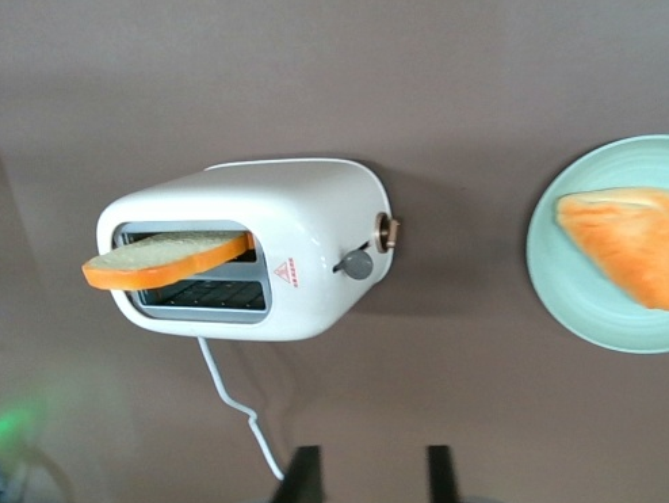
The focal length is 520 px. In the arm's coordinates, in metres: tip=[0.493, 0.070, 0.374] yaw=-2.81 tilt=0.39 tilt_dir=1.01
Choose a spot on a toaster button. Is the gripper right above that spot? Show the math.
Toaster button: at (356, 265)
Going straight down, the gripper lands at: (520, 198)
Offset right in the picture ≈ -0.108 m
Offset up in the picture ≈ -0.028 m
Picture right, in the arm's axes = (cos(yaw), sin(yaw)) = (cos(-2.81), sin(-2.81)) = (-0.946, -0.326)
Picture up, in the arm's axes = (-sin(yaw), cos(yaw)) = (0.326, -0.946)
Move = offset right * picture right + offset up * picture up = -0.108 * (-0.946, -0.326) + (-0.028) * (0.326, -0.946) = (0.093, 0.062) m
Target = tip + move = (0.493, 0.070) + (0.093, 0.062) = (0.586, 0.132) m
Distance to move = sqrt(0.093^2 + 0.062^2) = 0.112 m
Lined up (within 0.02 m)? 0.112 >= 0.02, so no
